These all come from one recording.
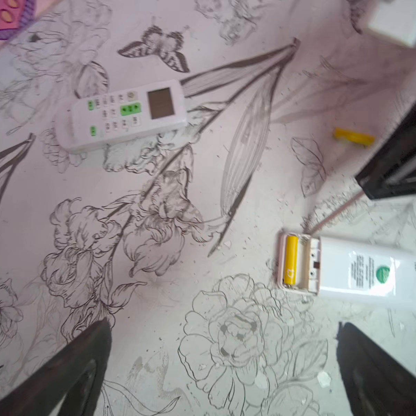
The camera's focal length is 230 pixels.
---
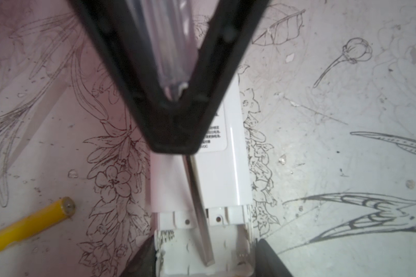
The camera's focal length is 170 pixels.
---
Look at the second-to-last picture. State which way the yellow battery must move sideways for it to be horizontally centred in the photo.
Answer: left
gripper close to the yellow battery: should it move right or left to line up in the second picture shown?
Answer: left
